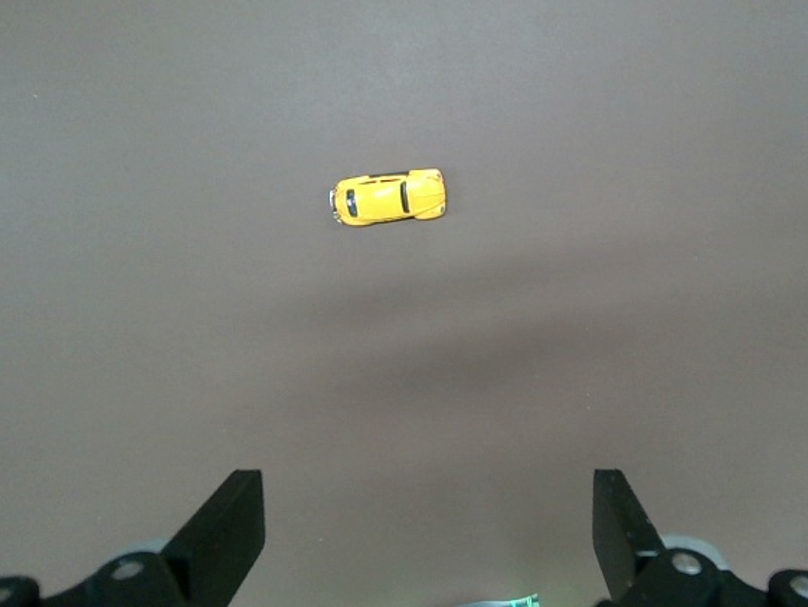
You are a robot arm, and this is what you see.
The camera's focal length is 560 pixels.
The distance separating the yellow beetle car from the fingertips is 15.3 inches.
